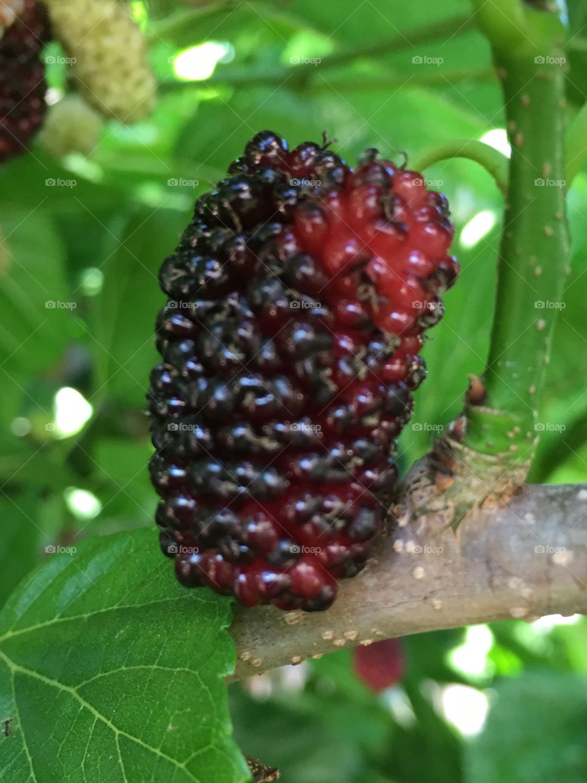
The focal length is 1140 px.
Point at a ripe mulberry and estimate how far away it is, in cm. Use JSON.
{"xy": [293, 366], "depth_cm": 6.5}
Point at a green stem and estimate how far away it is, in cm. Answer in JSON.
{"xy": [467, 153], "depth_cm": 6.9}
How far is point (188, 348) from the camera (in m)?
0.067
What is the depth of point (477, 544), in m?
0.067
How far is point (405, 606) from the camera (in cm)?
6.8
